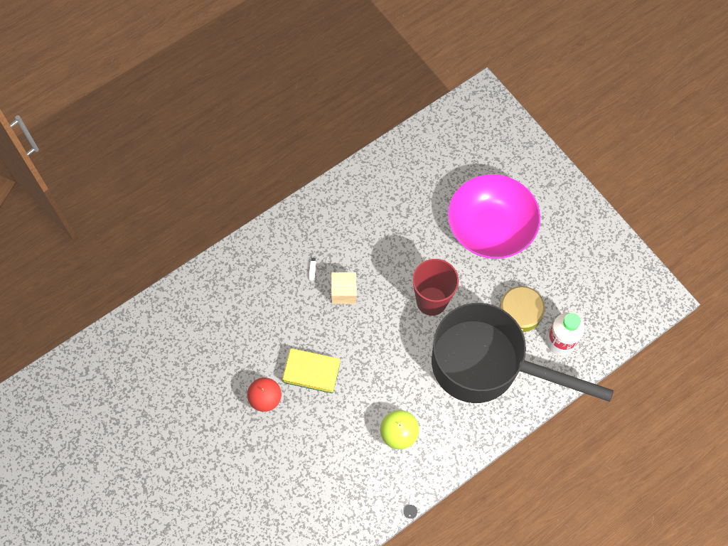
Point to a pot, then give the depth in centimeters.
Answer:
[489, 356], 208.1 centimeters

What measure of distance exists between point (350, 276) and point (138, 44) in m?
1.51

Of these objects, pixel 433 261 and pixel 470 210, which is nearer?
pixel 433 261

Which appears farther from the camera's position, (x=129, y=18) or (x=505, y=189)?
(x=129, y=18)

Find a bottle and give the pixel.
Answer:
[565, 333]

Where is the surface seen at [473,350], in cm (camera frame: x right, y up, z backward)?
(20.9, -14.9, -208.5)

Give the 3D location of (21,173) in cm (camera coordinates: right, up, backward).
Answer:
(-88.9, 25.9, -282.5)

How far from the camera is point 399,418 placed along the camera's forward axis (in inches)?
77.72

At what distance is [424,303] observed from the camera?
204.1 centimetres

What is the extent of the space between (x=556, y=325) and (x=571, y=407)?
914mm

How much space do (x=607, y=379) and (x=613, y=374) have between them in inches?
0.90

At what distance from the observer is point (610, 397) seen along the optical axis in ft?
6.33

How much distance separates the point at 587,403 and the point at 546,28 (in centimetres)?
116.8

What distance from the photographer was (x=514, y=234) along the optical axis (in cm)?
217.3

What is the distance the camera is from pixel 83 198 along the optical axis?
10.111 ft

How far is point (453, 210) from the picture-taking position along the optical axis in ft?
7.08

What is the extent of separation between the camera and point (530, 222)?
2160 mm

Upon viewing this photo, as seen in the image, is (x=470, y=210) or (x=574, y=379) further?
(x=470, y=210)

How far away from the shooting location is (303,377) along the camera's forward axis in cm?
204.0
